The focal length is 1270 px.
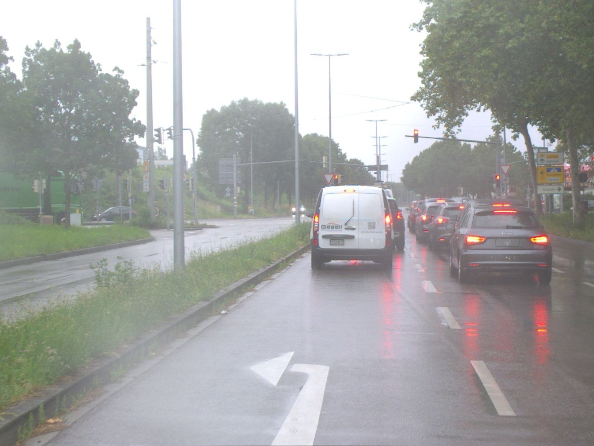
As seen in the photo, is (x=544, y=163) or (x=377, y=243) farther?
(x=544, y=163)

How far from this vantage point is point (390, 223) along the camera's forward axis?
26.5 metres

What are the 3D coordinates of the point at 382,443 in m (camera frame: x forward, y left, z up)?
(7.90, -0.53, -1.36)

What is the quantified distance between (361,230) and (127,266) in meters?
13.1

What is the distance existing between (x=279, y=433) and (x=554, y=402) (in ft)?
8.43

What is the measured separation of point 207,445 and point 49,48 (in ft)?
173

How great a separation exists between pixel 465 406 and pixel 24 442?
3.36 meters

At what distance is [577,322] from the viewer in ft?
224

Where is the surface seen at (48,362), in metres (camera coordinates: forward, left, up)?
(9.23, 1.80, -1.01)

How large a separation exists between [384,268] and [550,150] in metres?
43.5

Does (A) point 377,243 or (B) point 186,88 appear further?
(A) point 377,243

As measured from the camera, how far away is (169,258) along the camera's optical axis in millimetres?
17351

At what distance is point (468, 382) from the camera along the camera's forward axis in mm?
10577

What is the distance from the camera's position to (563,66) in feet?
153

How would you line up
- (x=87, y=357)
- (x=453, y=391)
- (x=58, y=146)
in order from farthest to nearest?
(x=58, y=146) > (x=453, y=391) > (x=87, y=357)

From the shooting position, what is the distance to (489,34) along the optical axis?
4295 cm

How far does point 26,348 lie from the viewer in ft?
32.8

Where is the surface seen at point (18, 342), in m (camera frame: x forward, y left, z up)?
(8.85, 1.94, -0.82)

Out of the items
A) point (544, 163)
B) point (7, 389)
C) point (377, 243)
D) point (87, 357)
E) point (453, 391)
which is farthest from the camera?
point (544, 163)

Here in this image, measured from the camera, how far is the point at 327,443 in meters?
7.88

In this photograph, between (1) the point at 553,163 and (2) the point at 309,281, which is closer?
(2) the point at 309,281

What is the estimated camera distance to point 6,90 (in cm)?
4304

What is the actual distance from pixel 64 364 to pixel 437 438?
2.80 m
